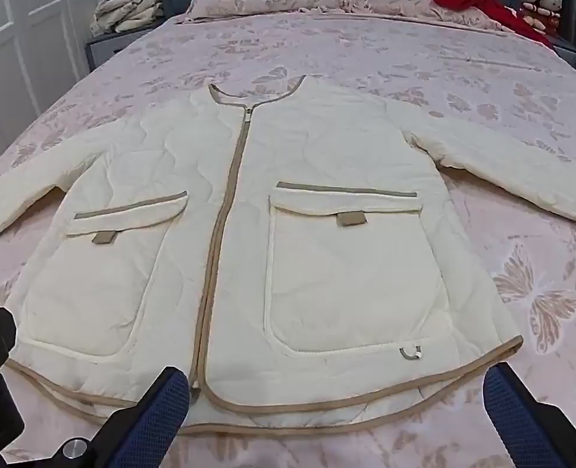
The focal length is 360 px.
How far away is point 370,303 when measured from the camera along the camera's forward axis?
0.29 meters

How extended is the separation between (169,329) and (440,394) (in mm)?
232

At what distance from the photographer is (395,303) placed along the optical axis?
0.960ft

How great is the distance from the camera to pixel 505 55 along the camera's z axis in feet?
3.24

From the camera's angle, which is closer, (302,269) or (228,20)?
(302,269)

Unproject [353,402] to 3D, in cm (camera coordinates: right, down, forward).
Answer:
(4.5, 12.2, 24.4)

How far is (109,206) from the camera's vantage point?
0.43 metres

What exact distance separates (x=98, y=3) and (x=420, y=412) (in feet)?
8.10

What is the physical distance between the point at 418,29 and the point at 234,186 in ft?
3.75

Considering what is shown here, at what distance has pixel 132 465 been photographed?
0.07 m

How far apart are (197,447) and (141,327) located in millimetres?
114

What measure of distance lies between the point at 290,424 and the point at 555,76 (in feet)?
4.09

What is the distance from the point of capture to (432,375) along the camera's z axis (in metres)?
0.25

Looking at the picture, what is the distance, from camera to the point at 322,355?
27.0 cm

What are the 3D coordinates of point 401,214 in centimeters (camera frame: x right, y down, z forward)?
(11.9, -2.1, 37.1)

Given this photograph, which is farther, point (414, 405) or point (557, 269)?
point (557, 269)

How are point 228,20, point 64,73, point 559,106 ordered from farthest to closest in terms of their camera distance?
point 64,73, point 228,20, point 559,106

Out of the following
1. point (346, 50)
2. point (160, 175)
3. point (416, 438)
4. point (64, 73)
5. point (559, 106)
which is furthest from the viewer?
point (64, 73)

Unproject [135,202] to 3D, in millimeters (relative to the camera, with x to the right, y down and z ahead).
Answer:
(-192, -42, 430)

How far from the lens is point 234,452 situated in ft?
0.79

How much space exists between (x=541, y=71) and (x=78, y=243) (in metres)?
1.30

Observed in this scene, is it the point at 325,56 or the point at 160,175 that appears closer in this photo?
the point at 160,175

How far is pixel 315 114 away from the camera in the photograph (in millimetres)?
559
